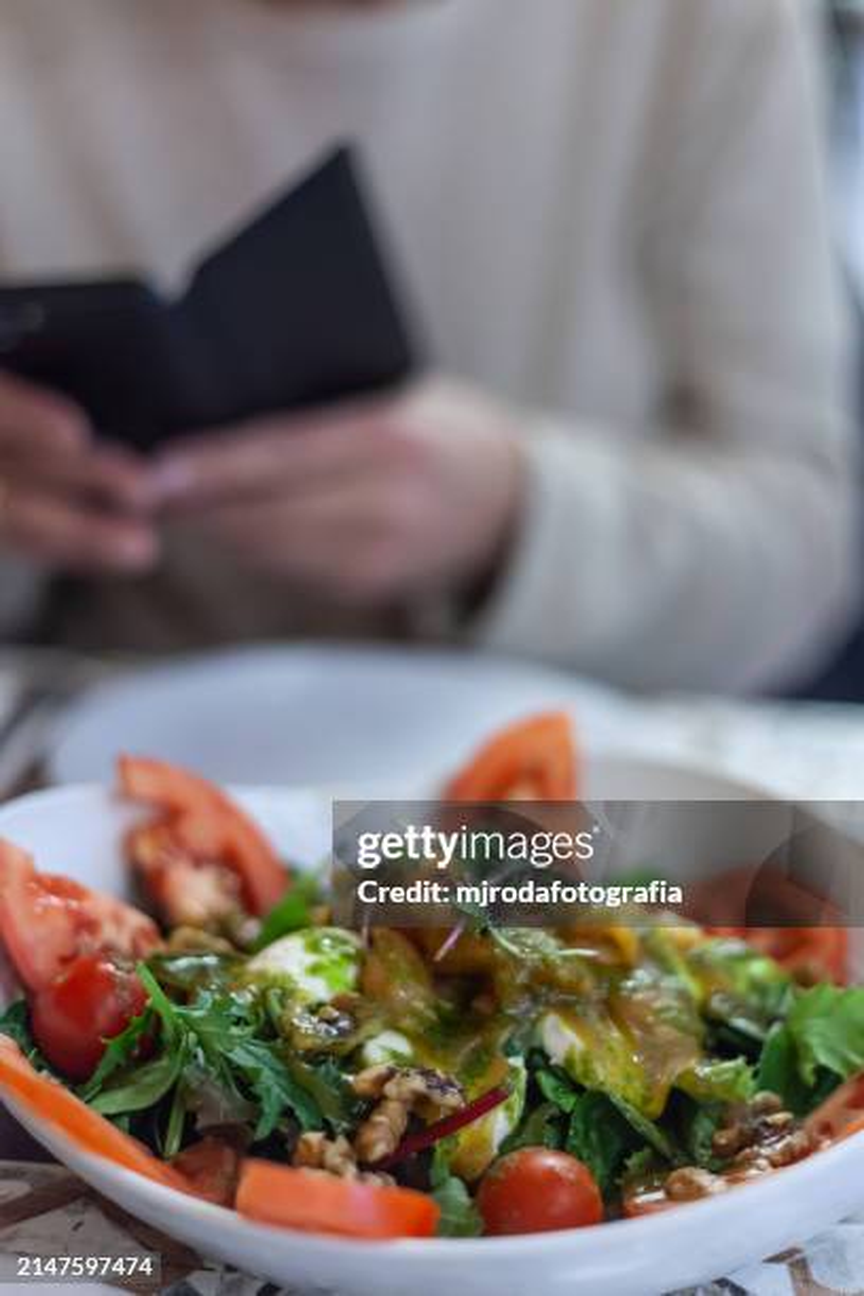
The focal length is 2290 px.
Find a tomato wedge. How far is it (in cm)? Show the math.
Pixel: (331, 1203)
Edges: (240, 1189), (437, 1220)
Size in the image = sqrt((437 - 240)^2 + (1220 - 1189)^2) = 199 px
True size: about 4.5 cm
Distance = focal length * true size / size in the image = 2290 * 4.5 / 199 = 51.8 cm
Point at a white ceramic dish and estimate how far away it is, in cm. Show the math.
Pixel: (316, 712)
Edges: (58, 729), (613, 695)
Size in the image = sqrt((613 - 58)^2 + (729 - 695)^2) = 556 px
True size: about 24.3 cm
Distance = focal length * true size / size in the image = 2290 * 24.3 / 556 = 100.1 cm
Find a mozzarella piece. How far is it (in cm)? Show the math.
Pixel: (312, 964)
Edges: (246, 966), (358, 962)
Size in the image = sqrt((358 - 246)^2 + (966 - 962)^2) = 112 px
True size: about 2.9 cm
Distance = focal length * true size / size in the image = 2290 * 2.9 / 112 = 59.3 cm
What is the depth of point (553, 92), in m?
1.268
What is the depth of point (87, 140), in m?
1.227
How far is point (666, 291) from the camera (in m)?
1.331
